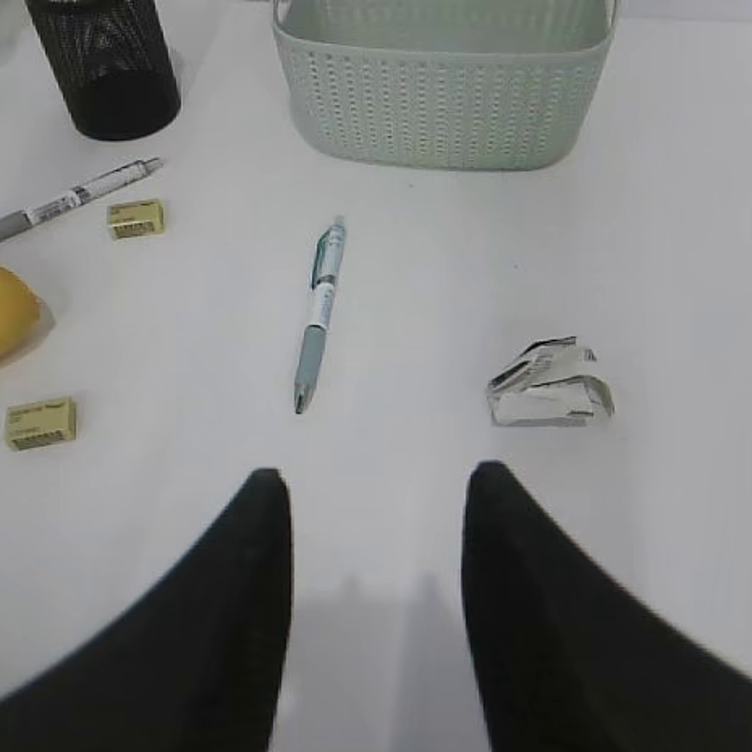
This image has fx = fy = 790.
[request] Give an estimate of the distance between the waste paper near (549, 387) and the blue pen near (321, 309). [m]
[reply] My estimate is 0.130 m.
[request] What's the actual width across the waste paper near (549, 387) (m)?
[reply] It's about 0.057 m across.
